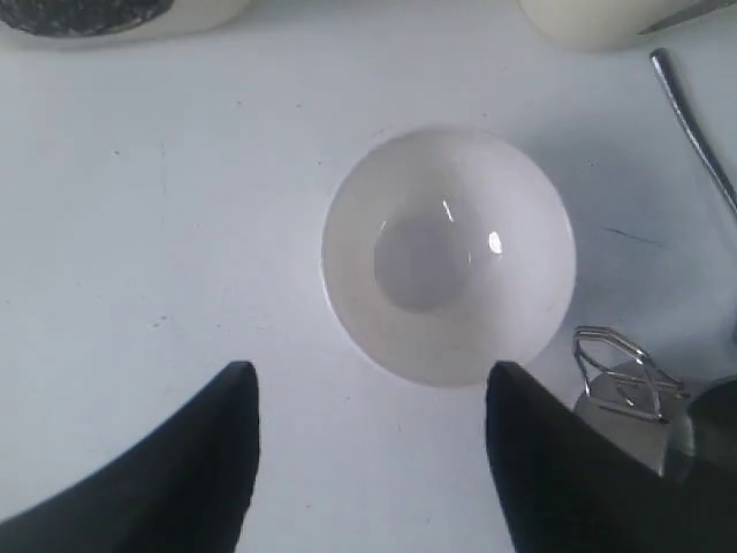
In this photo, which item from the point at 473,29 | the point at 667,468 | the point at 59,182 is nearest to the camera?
the point at 667,468

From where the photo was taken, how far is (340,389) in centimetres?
27.2

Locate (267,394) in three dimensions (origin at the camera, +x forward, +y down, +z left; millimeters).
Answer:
(265, 67, 46)

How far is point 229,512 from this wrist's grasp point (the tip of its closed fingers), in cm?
3.6

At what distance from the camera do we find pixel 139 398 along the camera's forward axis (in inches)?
10.05

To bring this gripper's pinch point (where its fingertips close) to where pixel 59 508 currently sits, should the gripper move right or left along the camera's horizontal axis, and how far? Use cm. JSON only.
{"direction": "left", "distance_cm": 3.8}

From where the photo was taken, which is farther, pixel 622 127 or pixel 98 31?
pixel 622 127

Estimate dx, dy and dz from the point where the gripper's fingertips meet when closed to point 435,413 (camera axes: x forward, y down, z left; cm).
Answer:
(16.0, 4.8, -3.2)

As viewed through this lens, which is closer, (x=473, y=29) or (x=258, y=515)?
(x=258, y=515)

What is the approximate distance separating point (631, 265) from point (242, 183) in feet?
0.695

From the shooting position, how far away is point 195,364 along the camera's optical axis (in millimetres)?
262

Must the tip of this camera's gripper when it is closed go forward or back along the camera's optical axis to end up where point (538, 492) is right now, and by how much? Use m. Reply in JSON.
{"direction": "back", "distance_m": 0.029}

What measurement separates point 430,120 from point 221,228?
12.2 cm

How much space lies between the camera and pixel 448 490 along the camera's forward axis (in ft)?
0.902

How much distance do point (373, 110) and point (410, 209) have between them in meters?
0.055

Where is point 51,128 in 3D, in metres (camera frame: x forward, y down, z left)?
(0.266, -0.057, 0.147)

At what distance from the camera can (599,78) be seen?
32.3 cm

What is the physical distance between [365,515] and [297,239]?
134mm

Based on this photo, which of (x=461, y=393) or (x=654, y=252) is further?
(x=654, y=252)

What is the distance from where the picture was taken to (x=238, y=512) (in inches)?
4.07

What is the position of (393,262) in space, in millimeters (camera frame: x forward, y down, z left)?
(286, 6, -13)

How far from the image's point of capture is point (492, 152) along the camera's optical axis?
0.264 m

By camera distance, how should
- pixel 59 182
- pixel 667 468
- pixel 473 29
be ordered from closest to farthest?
pixel 667 468
pixel 59 182
pixel 473 29

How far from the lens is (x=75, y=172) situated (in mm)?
265

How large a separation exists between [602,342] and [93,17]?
0.947ft

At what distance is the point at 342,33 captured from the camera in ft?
0.980

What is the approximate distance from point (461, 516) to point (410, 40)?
243 mm
